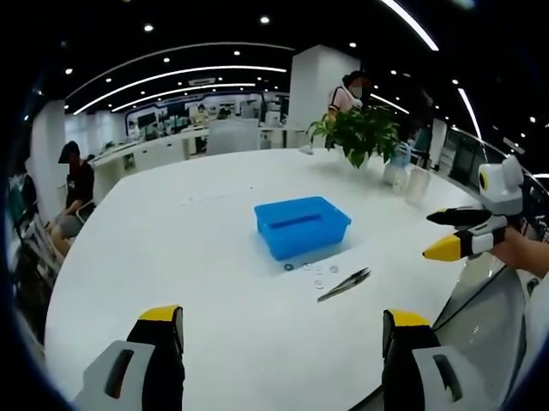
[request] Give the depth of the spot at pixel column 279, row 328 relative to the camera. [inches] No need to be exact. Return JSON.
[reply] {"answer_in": 9}
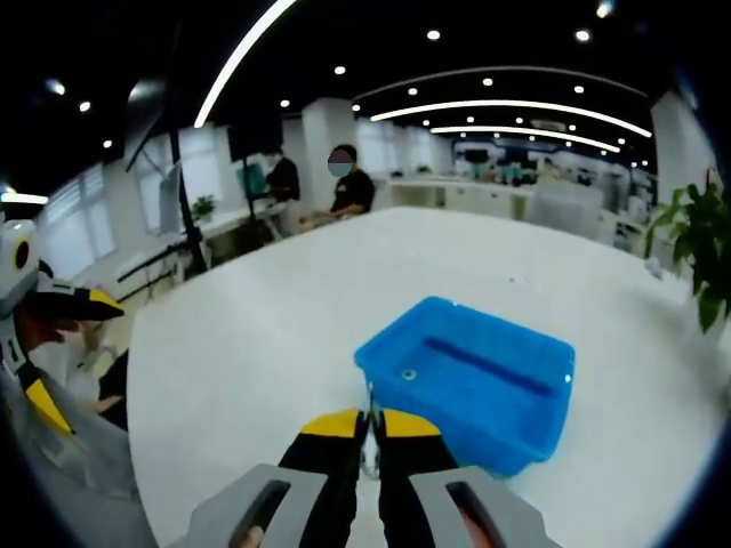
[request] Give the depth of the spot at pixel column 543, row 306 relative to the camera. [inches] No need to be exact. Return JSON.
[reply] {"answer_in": 12}
